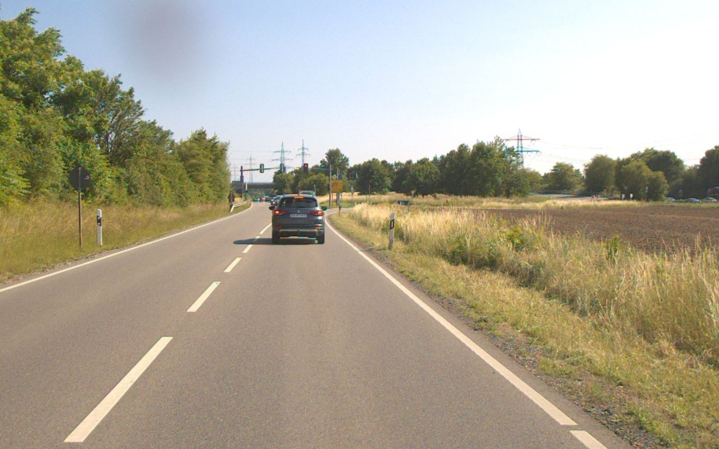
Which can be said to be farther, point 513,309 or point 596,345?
point 513,309

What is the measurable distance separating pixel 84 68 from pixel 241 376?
111ft

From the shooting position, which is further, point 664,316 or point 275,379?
point 664,316

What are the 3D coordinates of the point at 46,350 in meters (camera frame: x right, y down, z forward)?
(-3.08, 1.19, 8.17)

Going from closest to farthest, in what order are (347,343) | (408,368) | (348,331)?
(408,368), (347,343), (348,331)

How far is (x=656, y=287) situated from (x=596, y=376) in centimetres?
444

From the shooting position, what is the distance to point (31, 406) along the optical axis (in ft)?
19.9

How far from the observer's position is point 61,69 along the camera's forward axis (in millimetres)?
34024

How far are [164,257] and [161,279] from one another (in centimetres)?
543

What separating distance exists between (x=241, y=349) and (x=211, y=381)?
1425mm

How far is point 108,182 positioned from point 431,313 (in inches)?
1175

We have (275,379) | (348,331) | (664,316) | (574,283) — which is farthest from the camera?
(574,283)

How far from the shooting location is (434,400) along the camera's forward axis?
6.46 meters

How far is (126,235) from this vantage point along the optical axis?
92.2ft

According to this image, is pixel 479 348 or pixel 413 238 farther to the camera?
pixel 413 238

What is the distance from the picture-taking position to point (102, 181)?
37519 millimetres

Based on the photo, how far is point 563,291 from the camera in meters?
14.2

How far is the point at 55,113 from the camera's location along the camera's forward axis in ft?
110

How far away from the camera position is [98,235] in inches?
970

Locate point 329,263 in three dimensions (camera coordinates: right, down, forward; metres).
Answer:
(-0.70, 0.86, 19.46)

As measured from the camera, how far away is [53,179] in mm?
31311

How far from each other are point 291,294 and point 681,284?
5.84 meters

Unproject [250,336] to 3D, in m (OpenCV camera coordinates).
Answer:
(-1.21, 1.18, 9.27)
